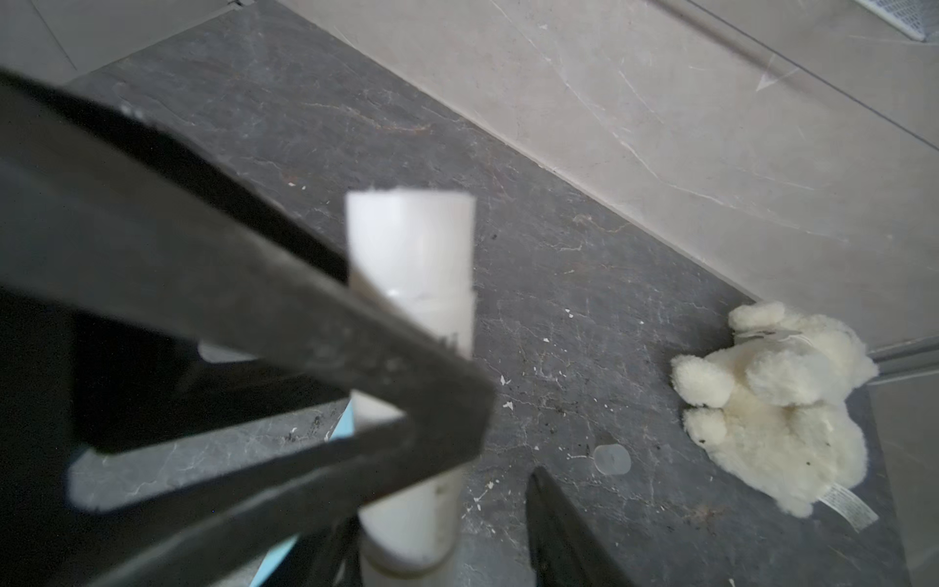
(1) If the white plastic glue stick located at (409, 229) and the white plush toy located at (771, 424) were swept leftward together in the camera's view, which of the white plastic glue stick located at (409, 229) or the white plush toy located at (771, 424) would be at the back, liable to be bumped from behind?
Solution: The white plush toy.
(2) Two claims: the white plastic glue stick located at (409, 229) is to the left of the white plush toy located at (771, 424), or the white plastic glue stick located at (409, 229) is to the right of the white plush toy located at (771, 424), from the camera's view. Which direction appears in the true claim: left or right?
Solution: Left.
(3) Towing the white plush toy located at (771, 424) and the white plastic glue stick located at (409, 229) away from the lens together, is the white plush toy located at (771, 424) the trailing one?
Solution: No.
